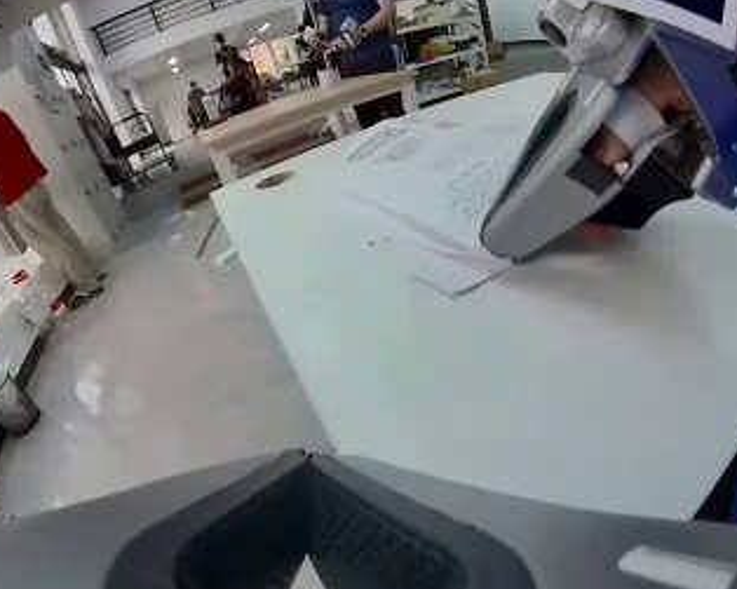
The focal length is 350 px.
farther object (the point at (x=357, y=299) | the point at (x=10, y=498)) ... The point at (x=10, y=498)
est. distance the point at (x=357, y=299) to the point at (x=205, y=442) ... 1168 mm
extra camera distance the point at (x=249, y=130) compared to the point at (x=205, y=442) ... 186 mm
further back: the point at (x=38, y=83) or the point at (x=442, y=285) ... The point at (x=38, y=83)
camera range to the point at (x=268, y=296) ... 240 mm
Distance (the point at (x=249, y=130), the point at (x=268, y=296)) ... 1305 mm
